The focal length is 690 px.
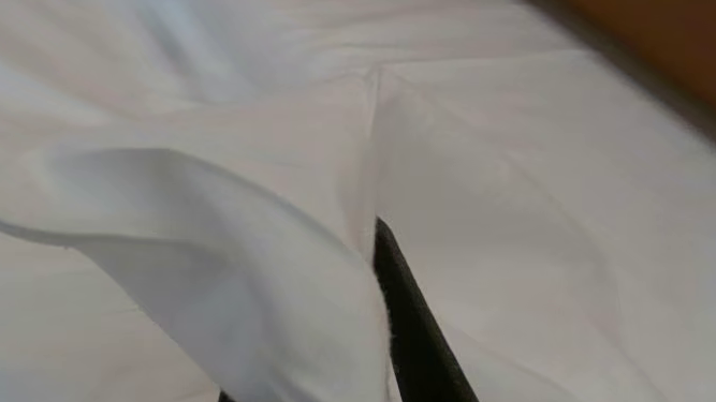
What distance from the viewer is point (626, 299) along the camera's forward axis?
0.46 meters

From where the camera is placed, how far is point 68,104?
0.49m

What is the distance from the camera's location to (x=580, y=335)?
16.75 inches

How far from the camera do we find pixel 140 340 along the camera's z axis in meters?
0.34

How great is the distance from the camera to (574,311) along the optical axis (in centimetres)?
44.0

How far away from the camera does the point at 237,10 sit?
2.292 ft

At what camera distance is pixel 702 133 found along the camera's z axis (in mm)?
636

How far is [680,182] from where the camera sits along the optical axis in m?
0.57

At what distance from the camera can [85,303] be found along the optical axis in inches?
13.66
